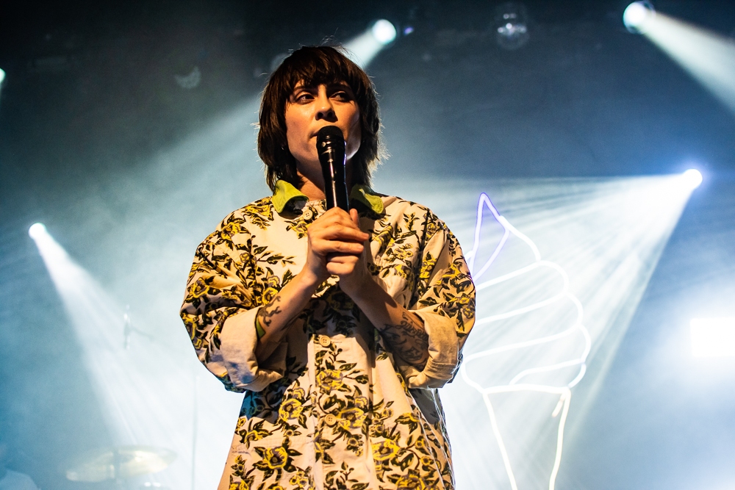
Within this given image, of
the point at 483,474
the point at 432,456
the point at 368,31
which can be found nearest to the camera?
the point at 432,456

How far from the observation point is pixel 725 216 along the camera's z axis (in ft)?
11.9

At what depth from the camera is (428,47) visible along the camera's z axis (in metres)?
3.83

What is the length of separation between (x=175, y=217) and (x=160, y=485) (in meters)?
1.54

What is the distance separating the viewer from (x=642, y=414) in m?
3.31

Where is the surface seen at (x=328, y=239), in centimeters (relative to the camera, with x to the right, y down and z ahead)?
(-5, -1, 75)

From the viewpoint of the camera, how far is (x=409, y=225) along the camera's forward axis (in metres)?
1.01

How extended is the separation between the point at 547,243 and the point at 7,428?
3260 millimetres

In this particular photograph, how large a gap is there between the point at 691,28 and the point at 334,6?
2.26 meters

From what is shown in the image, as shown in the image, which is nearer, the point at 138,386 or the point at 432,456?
the point at 432,456

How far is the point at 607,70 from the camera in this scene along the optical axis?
12.6 ft

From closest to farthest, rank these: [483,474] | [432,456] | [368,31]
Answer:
[432,456], [483,474], [368,31]

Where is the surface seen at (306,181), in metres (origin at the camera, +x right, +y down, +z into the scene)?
(-0.11, -0.11, 1.08)

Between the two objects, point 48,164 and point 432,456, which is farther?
point 48,164

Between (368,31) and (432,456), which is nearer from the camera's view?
(432,456)

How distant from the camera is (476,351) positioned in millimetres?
3328

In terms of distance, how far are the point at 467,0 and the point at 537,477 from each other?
2839 mm

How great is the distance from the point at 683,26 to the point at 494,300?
7.08 feet

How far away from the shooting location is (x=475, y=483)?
10.3 ft

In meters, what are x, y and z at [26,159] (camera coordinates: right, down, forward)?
(-2.09, -0.52, 3.64)

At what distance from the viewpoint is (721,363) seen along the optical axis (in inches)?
132

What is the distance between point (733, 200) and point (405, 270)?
3467 millimetres

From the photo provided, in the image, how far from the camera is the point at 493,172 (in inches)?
144
